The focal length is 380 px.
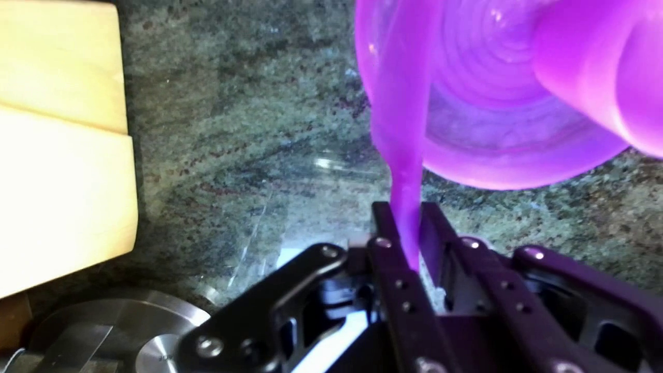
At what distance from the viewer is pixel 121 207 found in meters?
0.280

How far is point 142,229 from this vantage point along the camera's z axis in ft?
1.053

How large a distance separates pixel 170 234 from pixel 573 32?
309 millimetres

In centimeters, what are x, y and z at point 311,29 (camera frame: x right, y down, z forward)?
(-1.6, -10.7, 25.7)

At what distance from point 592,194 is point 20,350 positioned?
0.469 m

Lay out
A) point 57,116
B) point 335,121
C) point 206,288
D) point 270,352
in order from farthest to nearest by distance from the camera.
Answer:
point 206,288
point 335,121
point 57,116
point 270,352

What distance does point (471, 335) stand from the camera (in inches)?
3.46

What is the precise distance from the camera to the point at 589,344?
0.101 m

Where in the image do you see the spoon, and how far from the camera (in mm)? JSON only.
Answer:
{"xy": [404, 103], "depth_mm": 148}

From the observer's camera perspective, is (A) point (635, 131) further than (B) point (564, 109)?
No

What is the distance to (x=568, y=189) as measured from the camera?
30.2 centimetres

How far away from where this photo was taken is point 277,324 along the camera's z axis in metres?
0.092

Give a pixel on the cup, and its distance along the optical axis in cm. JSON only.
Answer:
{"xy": [580, 67], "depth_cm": 16.0}

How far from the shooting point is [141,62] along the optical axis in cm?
26.7

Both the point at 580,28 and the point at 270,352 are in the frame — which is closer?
the point at 270,352

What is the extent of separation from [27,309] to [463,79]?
420mm

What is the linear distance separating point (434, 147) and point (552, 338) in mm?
161

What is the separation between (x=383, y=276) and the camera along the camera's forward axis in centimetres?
10.0

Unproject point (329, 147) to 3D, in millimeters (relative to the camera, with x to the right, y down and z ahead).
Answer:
(-4, -31, 290)
